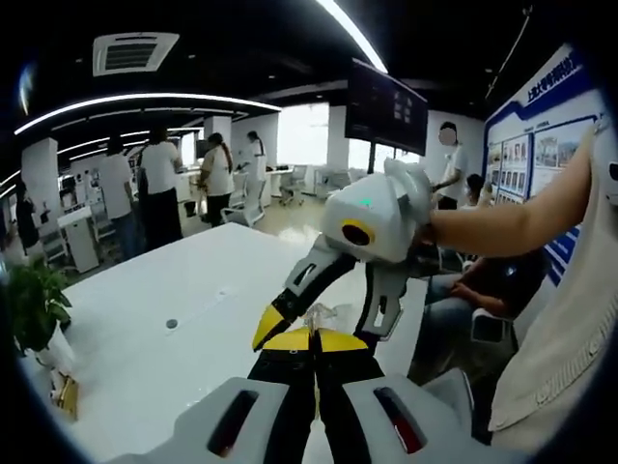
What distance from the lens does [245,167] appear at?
352.4 centimetres

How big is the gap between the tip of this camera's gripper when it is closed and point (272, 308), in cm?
6.7

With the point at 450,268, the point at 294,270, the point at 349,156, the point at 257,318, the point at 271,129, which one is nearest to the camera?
the point at 294,270

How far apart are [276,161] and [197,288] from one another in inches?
224.60

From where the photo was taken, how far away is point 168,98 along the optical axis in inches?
125.88

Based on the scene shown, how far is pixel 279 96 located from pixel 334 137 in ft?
5.769

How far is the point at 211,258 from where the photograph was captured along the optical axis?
2.788 ft

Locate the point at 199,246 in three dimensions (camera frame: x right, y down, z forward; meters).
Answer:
(-0.595, 0.071, 0.952)

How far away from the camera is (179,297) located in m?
0.578

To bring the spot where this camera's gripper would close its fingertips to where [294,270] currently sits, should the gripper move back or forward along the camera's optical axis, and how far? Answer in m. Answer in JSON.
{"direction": "forward", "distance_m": 0.071}

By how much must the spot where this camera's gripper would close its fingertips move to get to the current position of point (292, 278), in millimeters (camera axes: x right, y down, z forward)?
(-18, -6, 67)

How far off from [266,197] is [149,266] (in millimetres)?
3851

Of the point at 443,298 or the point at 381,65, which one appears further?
the point at 381,65

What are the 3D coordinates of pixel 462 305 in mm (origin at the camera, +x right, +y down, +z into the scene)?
(801, 395, 835)

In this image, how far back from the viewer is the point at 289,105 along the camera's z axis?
511.0cm

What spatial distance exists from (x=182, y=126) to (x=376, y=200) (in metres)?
8.008

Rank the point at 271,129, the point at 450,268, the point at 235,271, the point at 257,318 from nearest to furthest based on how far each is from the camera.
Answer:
the point at 257,318 → the point at 235,271 → the point at 450,268 → the point at 271,129

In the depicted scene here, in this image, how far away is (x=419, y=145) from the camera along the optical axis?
0.948 meters

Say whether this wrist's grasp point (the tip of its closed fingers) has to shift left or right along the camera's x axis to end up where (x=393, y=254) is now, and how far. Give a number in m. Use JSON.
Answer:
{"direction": "right", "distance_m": 0.065}

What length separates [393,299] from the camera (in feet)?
0.525

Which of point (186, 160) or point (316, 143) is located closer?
point (316, 143)

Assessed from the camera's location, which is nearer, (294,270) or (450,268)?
(294,270)

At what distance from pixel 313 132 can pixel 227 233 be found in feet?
15.551

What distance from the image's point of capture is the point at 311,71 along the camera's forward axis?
3092mm

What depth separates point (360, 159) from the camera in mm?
4623

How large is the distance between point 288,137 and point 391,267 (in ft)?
19.618

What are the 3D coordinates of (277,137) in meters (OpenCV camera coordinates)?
(-1.062, -2.819, 5.587)
